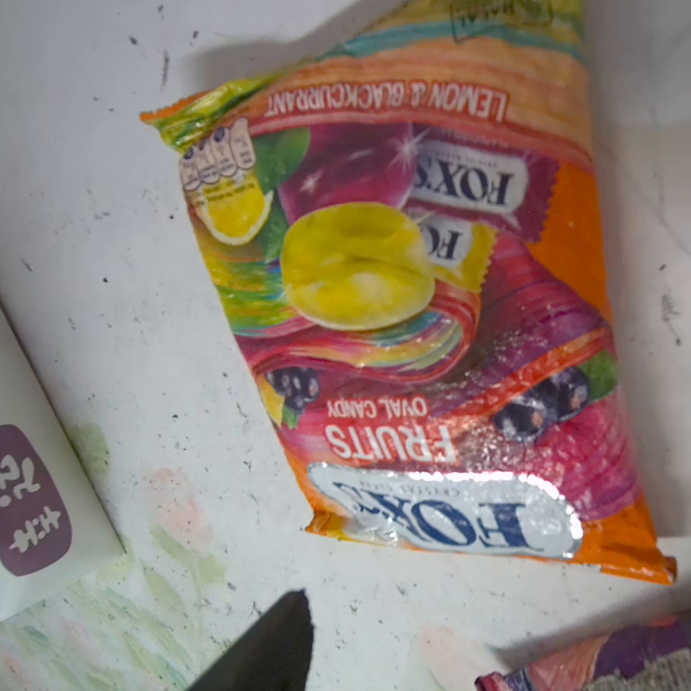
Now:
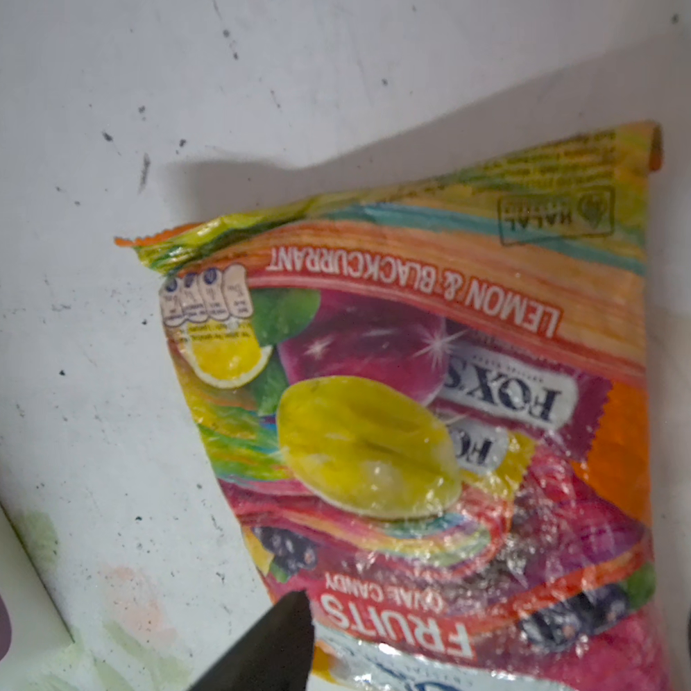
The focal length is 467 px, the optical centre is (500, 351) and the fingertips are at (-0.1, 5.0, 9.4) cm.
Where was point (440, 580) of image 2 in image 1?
[422, 383]
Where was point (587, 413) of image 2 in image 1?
[538, 194]
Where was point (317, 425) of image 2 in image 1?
[313, 257]
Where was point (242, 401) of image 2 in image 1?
[252, 254]
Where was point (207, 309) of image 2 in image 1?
[218, 167]
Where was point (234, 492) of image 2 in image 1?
[249, 345]
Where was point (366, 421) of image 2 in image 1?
[352, 238]
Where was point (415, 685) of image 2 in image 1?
[411, 509]
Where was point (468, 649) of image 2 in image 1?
[451, 452]
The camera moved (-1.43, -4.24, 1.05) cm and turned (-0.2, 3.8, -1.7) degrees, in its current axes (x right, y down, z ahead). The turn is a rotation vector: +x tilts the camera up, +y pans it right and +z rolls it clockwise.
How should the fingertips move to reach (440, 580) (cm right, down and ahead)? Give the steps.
In image 1: (422, 383)
Lens distortion: small
With the camera's turn undone = (422, 383) rotated by (0.2, -3.8, 1.7) degrees = (389, 379)
Disparity in y = 379 - 580 = -201 px
Pixels from centre = 379 - 351 = 28 px
Depth = (focal length * move down - pixels from centre * move ahead) / disparity = (467 * (-4.24) - 28 * 1.05) / (-201) = (-1980.08 - 29.4) / (-201) = -2009.48 / (-201) = 10.0 cm
Right of the camera: about -1.3 cm
Down from the camera: about 4.6 cm
Offset = (right, down, depth) - fingertips = (-1.3, 4.6, 10.0) - (-0.1, 5.0, 9.4) = (-1.2, -0.4, 0.6) cm
Would closing now pinch that exact spot? maybe
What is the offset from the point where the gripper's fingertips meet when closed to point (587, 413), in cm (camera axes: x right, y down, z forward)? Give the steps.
In image 1: (538, 194)
Lens distortion: small
With the camera's turn undone = (538, 194) rotated by (0.2, -3.8, 1.7) degrees = (512, 193)
Disparity in y = 193 - 413 = -220 px
Pixels from centre = 193 - 351 = -158 px
Depth = (focal length * move down - pixels from centre * move ahead) / disparity = (467 * (-4.24) - (-158) * 1.05) / (-220) = (-1980.08 - (-165.9)) / (-220) = -1814.18 / (-220) = 8.2 cm
Right of the camera = (x - centre x) * depth / focal length = (587 - 500) * 8.2 / 467 = 1.5 cm
Down from the camera = (y - centre y) * depth / focal length = (413 - 351) * 8.2 / 467 = 1.1 cm
Offset = (right, down, depth) - fingertips = (1.5, 1.1, 8.2) - (-0.1, 5.0, 9.4) = (1.6, -3.9, -1.2) cm
Would closing now pinch that exact spot? no
